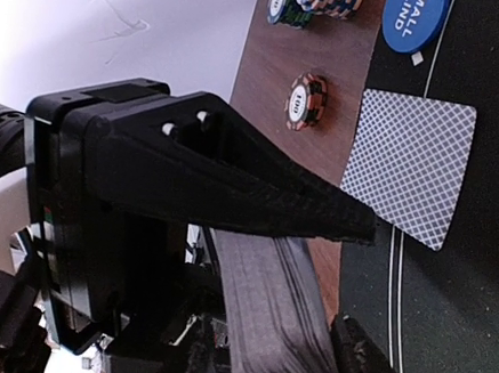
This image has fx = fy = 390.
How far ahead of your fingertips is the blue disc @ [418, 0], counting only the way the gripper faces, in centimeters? 12.7 centimeters
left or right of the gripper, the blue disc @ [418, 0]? right
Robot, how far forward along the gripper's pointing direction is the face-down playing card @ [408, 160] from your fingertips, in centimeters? 9.4 centimeters
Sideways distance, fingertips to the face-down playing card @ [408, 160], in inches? right 2.5 inches
